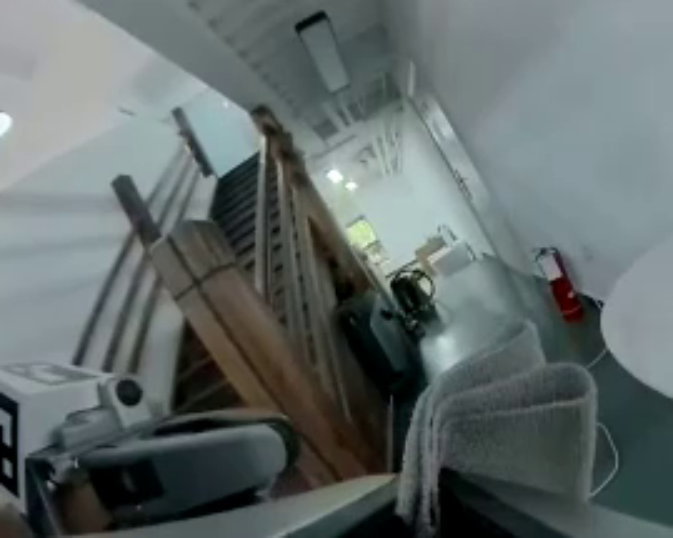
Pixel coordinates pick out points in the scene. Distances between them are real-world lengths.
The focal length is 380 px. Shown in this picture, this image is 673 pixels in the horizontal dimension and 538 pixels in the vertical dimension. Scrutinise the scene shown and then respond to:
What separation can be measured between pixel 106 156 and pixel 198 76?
1.612 metres

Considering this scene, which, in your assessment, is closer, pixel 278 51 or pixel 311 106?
pixel 278 51

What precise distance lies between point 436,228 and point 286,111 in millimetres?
2078

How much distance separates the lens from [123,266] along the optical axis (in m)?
2.740

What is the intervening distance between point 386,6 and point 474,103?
125.9cm

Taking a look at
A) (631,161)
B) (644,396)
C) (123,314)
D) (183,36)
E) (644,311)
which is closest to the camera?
(644,311)

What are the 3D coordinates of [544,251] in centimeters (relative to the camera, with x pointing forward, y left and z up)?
(188.6, -115.1, 10.5)

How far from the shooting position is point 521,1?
1016 millimetres

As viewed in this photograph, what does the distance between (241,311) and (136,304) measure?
2016 millimetres

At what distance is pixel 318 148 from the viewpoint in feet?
14.869

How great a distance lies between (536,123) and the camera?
4.657ft

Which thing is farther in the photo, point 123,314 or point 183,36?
point 123,314

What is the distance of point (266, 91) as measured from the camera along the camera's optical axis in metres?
2.999

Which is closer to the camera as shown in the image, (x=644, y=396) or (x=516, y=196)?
(x=644, y=396)

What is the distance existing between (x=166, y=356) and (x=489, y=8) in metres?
2.744

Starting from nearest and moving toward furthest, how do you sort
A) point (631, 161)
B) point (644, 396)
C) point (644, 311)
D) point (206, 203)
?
point (644, 311)
point (631, 161)
point (644, 396)
point (206, 203)

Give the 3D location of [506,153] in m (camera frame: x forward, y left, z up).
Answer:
(1.948, -0.947, 0.674)

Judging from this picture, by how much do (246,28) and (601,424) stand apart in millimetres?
2819

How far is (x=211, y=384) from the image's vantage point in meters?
2.258

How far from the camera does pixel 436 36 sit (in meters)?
1.957

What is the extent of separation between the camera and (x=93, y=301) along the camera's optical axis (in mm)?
2323

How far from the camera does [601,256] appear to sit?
1.429 m

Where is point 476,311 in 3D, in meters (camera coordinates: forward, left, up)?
(2.832, -1.102, -0.343)
